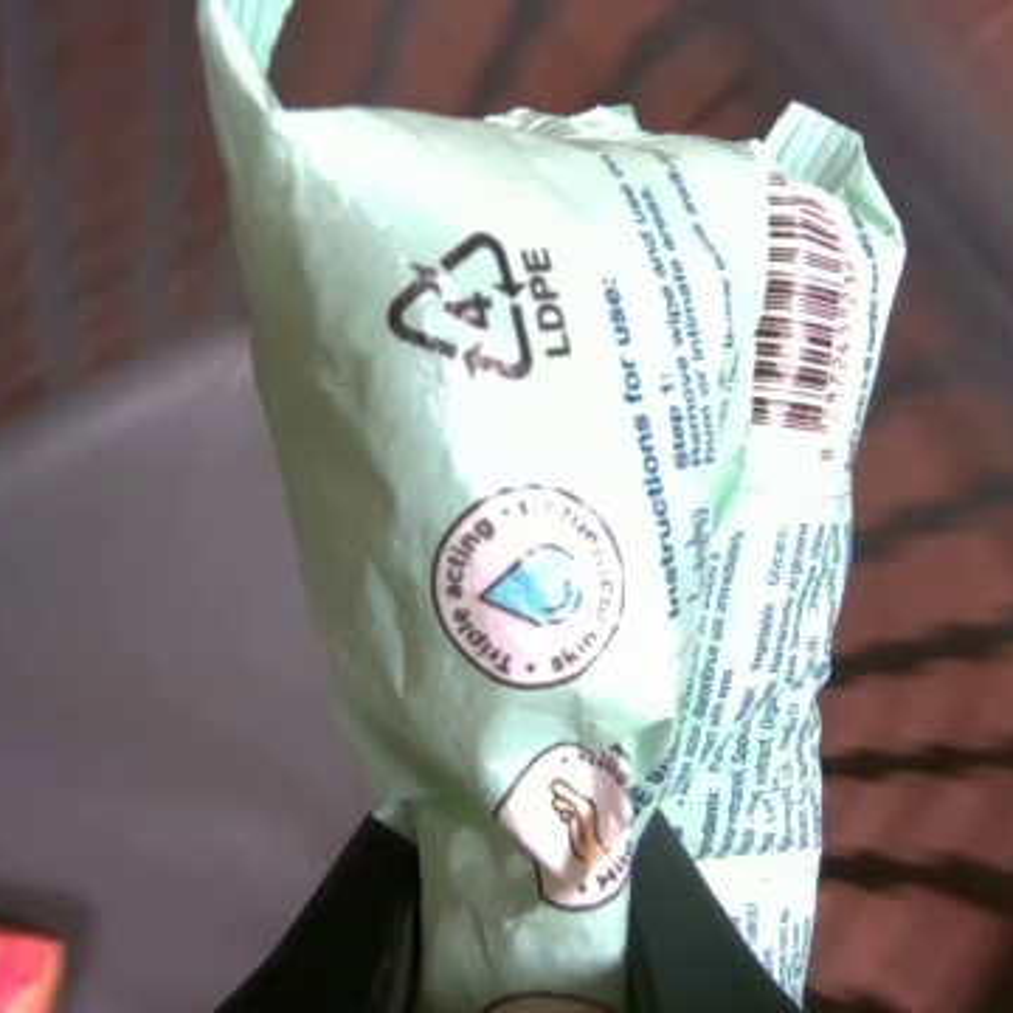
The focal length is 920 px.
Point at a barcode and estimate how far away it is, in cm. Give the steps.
Location: (808, 296)
Edge pixels: (806, 189), (806, 429)
Apparent size = 429 − 189 = 240 px
Actual size ≈ 2.6 cm
Distance from the camera = focal length × actual size ÷ apparent size = 920 × 2.6 ÷ 240 = 10.0 cm
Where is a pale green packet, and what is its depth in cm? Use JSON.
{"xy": [572, 296], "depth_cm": 7.1}
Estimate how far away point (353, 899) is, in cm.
6.8
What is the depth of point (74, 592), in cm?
31.7
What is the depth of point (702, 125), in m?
0.231
